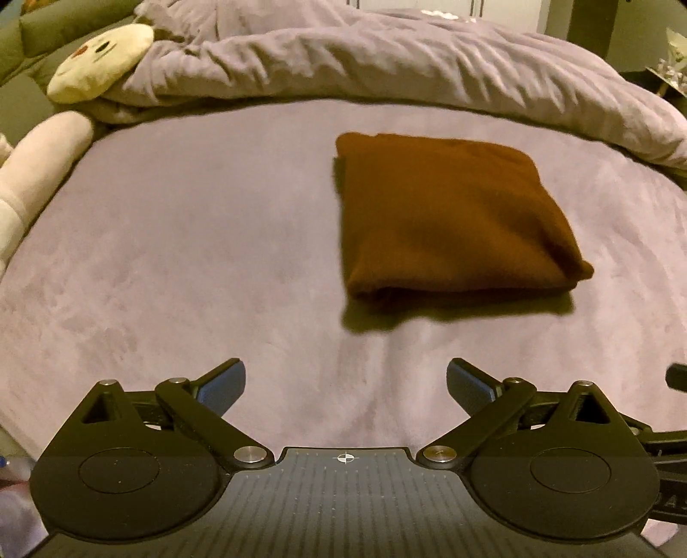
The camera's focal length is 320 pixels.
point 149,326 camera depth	26.2 cm
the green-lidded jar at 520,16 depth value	not visible
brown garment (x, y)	451,214
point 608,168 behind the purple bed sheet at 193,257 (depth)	9.1 cm
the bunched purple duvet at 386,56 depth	46.7 cm
